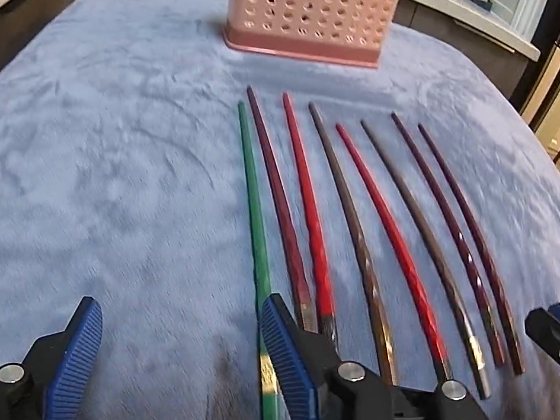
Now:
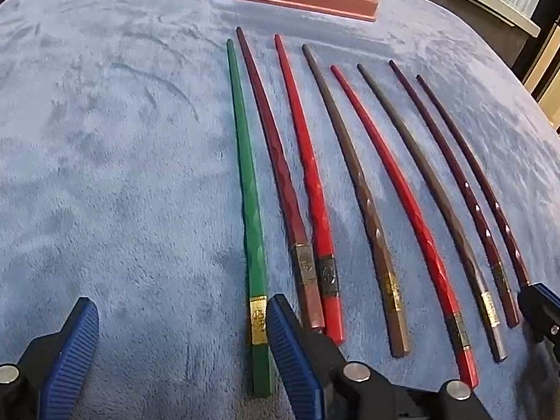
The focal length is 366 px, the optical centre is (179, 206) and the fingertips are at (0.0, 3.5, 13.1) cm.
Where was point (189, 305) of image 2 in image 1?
[209, 361]
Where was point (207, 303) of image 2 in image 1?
[224, 358]
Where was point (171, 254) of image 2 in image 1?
[192, 316]
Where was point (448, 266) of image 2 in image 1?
[438, 316]
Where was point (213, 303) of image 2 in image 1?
[229, 358]
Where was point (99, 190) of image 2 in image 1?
[126, 258]
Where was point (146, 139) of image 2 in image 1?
[166, 208]
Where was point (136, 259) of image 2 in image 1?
[162, 322]
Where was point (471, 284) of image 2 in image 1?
[460, 330]
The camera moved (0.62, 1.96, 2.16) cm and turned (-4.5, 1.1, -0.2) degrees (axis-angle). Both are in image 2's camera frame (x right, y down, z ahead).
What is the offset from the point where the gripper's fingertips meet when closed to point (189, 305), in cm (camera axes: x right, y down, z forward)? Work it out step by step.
Match in image 1: (209, 361)
Lens distortion: too large to triangulate
Depth by eye: about 14.0 cm
Right of the camera = (x - centre x) * depth / focal length = (189 - 179) * 14.0 / 366 = 0.4 cm
Down from the camera = (y - centre y) * depth / focal length = (305 - 206) * 14.0 / 366 = 3.8 cm
From the fingertips = (right, down, depth) - fingertips = (0.4, 3.8, 14.0) - (0.0, 3.5, 13.1) = (0.4, 0.3, 0.9) cm
Would closing now pinch that exact spot? maybe
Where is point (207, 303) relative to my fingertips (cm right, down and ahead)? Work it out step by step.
Match in image 1: (224, 358)
Lens distortion: too large to triangulate
Depth by eye: about 14.1 cm
Right of the camera = (x - centre x) * depth / focal length = (207 - 179) * 14.1 / 366 = 1.1 cm
Down from the camera = (y - centre y) * depth / focal length = (303 - 206) * 14.1 / 366 = 3.7 cm
From the fingertips = (right, down, depth) - fingertips = (1.1, 3.7, 14.1) - (0.0, 3.5, 13.1) = (1.1, 0.2, 1.0) cm
Would closing now pinch that exact spot? maybe
